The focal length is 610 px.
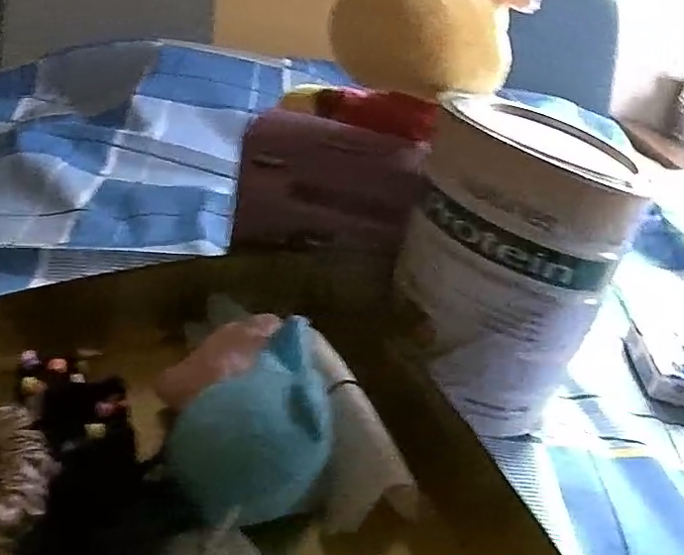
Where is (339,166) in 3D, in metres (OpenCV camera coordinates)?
(0.000, -0.064, 0.352)

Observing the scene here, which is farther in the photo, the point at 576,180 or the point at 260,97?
the point at 260,97

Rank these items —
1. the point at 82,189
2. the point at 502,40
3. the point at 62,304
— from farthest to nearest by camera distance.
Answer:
1. the point at 82,189
2. the point at 502,40
3. the point at 62,304

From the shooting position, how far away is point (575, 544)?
0.913ft

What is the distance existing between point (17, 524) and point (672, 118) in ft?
5.489

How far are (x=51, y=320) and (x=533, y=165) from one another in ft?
0.862

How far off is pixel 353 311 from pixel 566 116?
0.728 meters

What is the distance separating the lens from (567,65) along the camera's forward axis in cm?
104.8

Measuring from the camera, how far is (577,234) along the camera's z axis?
277 mm

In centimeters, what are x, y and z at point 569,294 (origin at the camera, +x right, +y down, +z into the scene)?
(11.5, 0.4, 29.4)

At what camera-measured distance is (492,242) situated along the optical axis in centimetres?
29.0

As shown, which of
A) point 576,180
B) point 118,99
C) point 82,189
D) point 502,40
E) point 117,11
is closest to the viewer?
point 576,180

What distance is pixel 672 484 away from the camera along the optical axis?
1.113 feet

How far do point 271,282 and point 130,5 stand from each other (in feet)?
2.529

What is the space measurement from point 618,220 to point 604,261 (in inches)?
0.89

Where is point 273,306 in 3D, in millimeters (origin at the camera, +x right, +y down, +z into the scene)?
(-42, 18, 368)

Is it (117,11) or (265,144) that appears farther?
(117,11)

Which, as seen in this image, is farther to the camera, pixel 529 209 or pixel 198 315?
pixel 198 315

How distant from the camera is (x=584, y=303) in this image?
301 millimetres

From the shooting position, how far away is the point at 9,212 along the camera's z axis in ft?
1.540

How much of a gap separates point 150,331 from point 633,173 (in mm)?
291

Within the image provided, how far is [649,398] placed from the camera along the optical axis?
1.372ft

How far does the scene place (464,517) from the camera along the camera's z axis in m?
0.255
